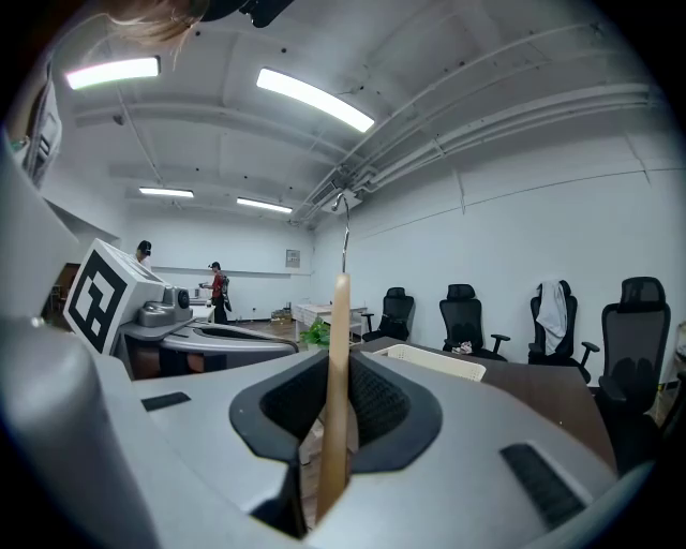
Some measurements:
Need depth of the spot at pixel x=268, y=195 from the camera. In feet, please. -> roughly 11.7 ft
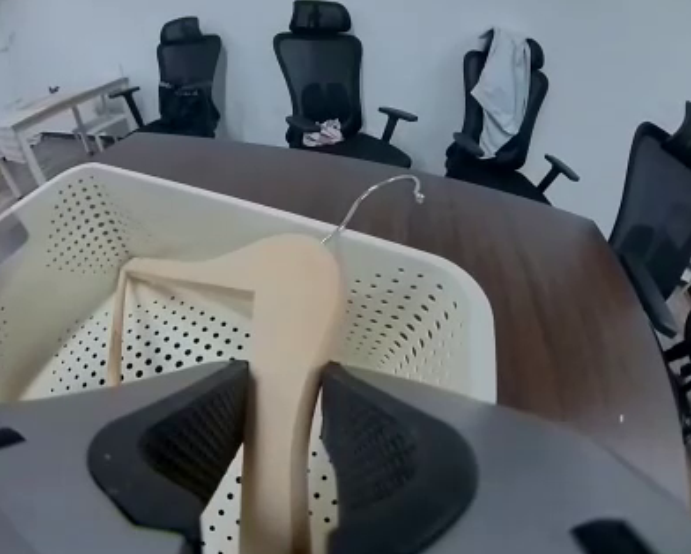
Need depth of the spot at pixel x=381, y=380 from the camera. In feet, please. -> roughly 0.3 ft
